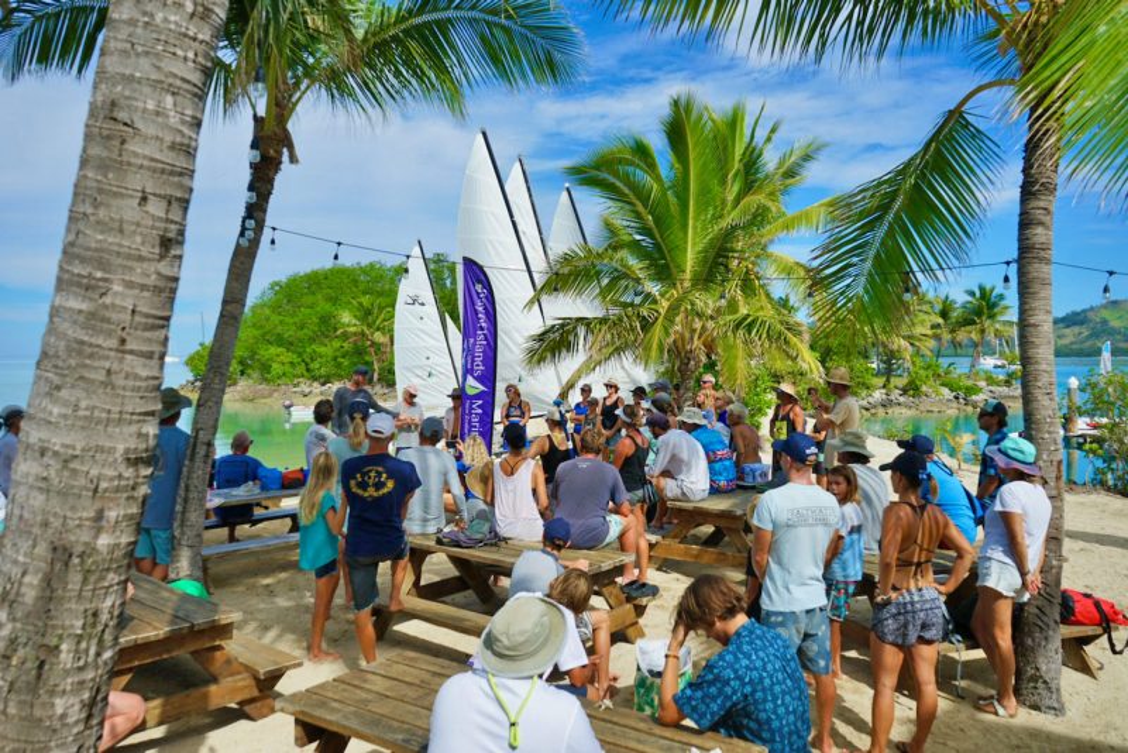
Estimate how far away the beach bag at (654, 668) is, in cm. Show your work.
Edges: (653, 637), (653, 717)
Physical span ~ 38.0 cm
Span in the image = 717 - 637 = 80 px
Focal length ~ 730 px
Distance = focal length * physical span / span in the image = 730 * 38.0 / 80 = 346.8 cm
